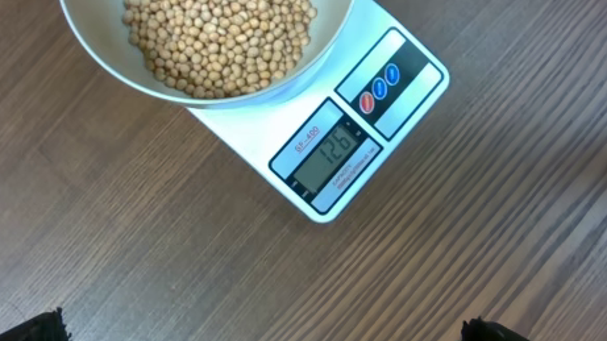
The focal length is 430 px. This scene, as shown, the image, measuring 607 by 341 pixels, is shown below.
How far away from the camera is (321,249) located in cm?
31.6

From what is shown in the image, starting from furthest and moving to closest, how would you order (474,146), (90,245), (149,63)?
(474,146)
(90,245)
(149,63)

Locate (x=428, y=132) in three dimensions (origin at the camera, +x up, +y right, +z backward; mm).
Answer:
(29, 95, -335)

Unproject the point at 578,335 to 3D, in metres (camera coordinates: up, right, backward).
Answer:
(-0.122, 0.203, -0.321)

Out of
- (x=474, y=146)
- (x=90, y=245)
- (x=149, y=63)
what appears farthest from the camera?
(x=474, y=146)

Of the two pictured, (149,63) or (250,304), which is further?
(250,304)

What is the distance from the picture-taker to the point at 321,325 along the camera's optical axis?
0.308 metres

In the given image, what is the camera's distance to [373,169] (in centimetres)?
31.4

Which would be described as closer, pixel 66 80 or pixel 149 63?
pixel 149 63

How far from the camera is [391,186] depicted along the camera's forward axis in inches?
12.86

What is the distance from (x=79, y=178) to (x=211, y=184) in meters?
0.100

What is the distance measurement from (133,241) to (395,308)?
200mm

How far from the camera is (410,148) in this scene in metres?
0.332

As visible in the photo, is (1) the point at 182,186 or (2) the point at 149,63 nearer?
(2) the point at 149,63

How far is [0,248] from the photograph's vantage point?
0.984 feet

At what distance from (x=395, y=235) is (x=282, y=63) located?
0.489 feet

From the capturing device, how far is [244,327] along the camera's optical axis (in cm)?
30.4

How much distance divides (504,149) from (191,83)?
238mm

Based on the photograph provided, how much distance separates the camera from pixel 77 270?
0.989 feet

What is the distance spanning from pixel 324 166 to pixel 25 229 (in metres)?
0.227

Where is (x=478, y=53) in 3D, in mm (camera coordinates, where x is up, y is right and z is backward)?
(92, 137, -347)

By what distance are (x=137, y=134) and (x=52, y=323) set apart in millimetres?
253

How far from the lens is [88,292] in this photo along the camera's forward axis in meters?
0.300
